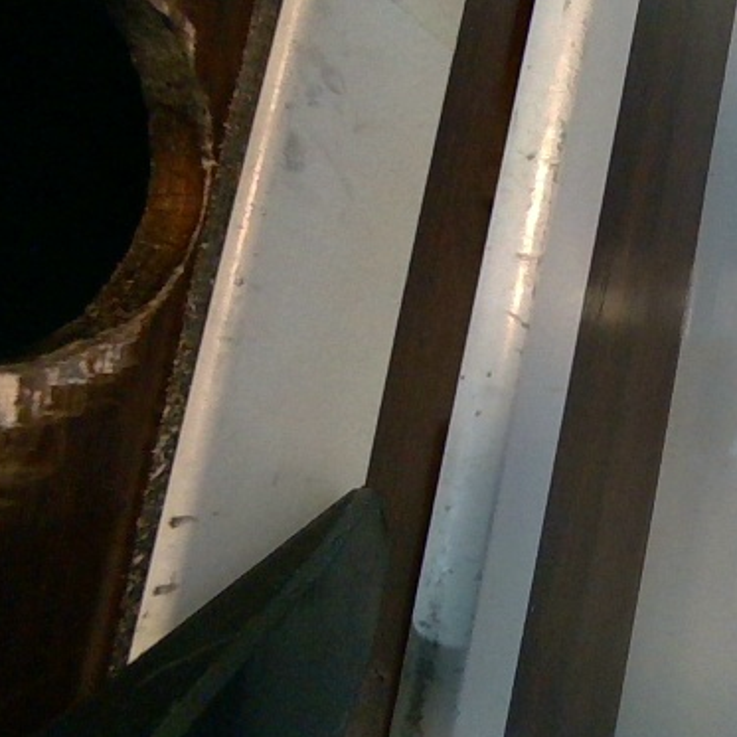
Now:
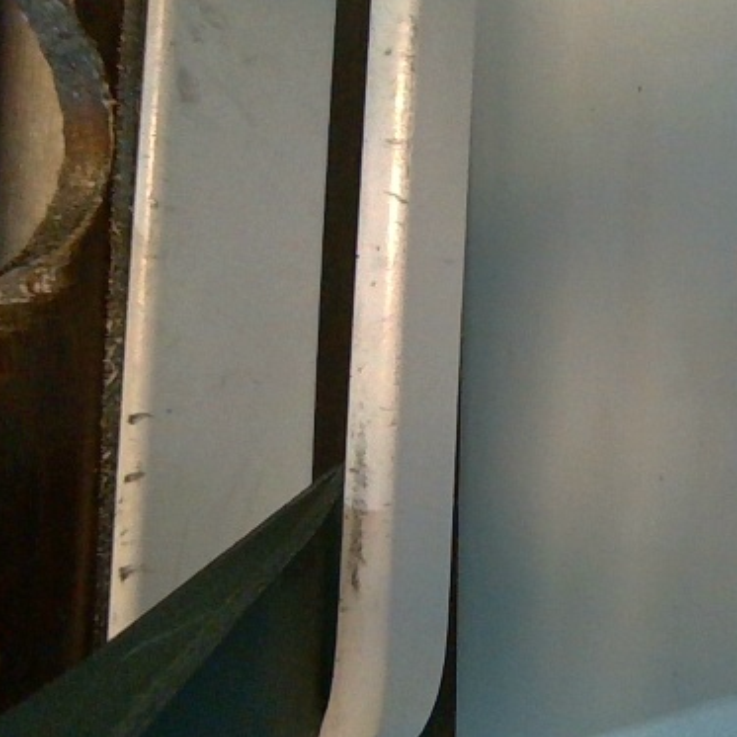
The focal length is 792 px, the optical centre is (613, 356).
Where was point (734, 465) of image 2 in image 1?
out of view
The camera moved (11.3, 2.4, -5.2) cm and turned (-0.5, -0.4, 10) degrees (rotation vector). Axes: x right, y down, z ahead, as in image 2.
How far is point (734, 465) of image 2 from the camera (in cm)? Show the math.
Match in image 1: out of view, so can't triangulate
Estimated depth ≈ 23.7 cm
